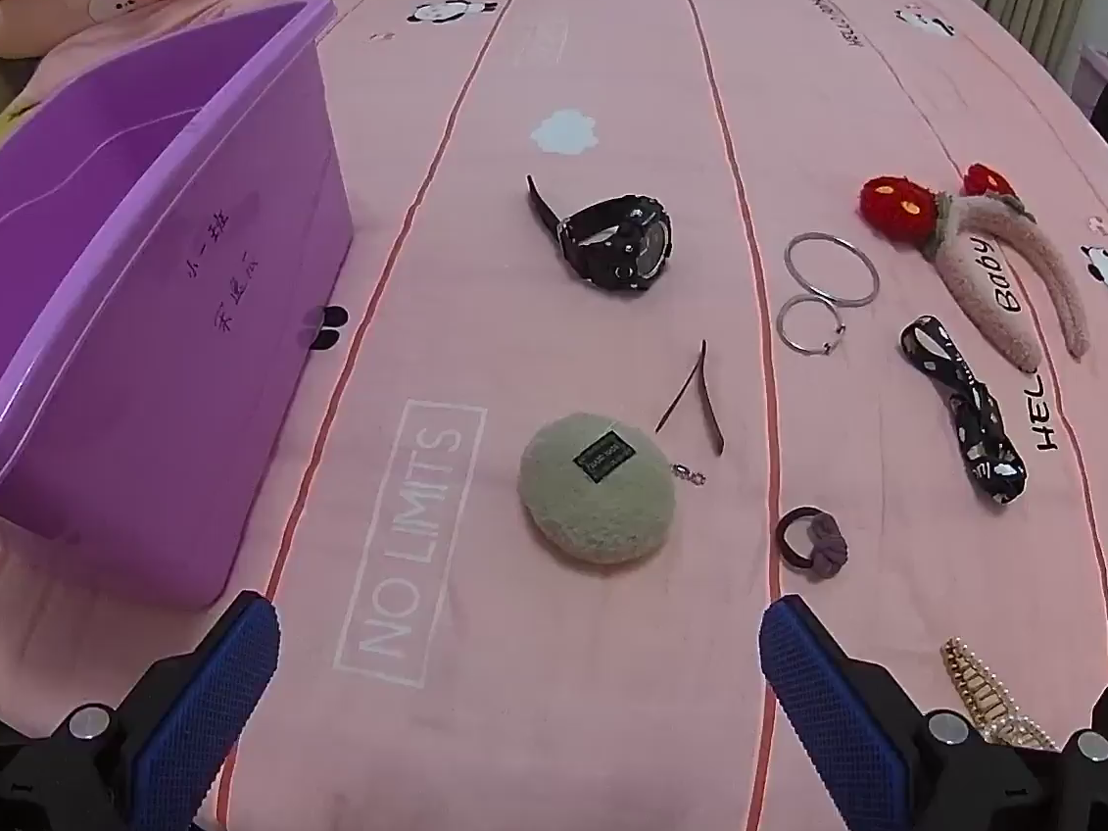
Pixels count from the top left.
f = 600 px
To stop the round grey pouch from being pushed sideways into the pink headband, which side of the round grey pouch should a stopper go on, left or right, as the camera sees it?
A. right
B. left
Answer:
A
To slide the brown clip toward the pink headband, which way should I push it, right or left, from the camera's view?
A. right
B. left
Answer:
A
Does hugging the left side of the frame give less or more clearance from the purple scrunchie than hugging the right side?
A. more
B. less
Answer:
A
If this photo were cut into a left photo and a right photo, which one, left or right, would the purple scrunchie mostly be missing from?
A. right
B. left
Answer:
B
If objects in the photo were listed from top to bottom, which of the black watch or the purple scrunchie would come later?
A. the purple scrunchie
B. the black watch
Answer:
A
